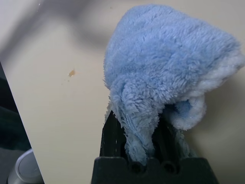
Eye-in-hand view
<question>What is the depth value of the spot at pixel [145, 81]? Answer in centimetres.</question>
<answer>7.2 cm.</answer>
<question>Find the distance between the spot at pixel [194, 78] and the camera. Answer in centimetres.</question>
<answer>6.7 cm.</answer>
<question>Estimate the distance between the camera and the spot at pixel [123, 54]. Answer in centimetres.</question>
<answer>7.7 cm.</answer>
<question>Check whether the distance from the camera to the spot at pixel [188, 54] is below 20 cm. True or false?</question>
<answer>True.</answer>
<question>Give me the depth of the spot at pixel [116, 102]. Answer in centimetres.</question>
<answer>7.5 cm.</answer>
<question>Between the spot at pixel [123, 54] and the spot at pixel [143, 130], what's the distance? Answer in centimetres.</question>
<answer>4.0 cm.</answer>
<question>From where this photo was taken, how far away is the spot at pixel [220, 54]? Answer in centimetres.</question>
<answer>6.4 cm.</answer>
